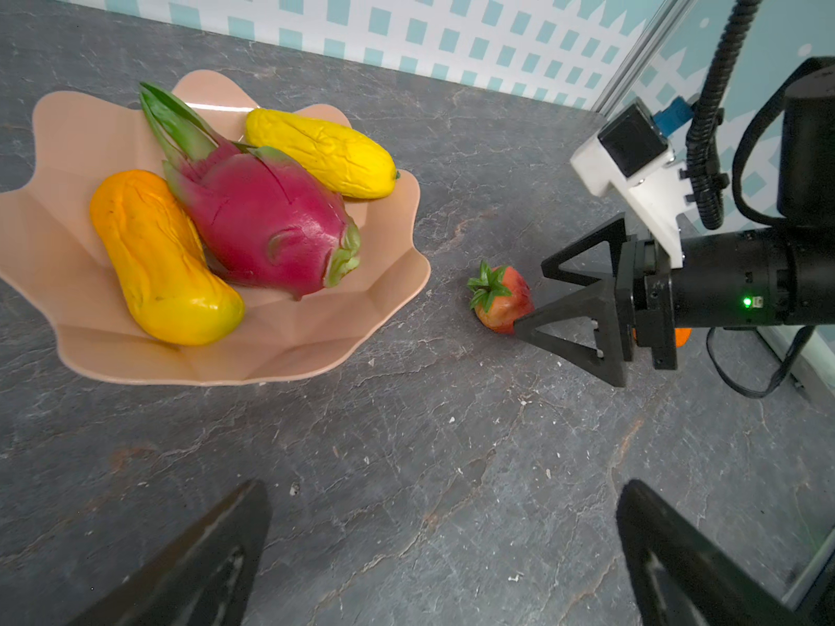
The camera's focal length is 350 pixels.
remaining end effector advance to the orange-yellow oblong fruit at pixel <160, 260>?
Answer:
12.2 cm.
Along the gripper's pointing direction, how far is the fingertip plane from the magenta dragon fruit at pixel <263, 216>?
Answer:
15.0 cm.
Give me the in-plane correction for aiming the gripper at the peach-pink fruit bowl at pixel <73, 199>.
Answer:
Left: 22.1 cm, up: 4.5 cm.
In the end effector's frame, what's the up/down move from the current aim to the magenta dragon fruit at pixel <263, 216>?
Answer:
Up: 3.7 cm.
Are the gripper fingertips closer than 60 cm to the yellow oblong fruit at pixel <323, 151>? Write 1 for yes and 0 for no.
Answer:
1
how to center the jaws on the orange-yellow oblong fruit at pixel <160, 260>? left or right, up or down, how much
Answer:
Left: 15.1 cm, up: 2.1 cm.
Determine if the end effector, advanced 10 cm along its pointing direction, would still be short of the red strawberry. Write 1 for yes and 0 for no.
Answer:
1
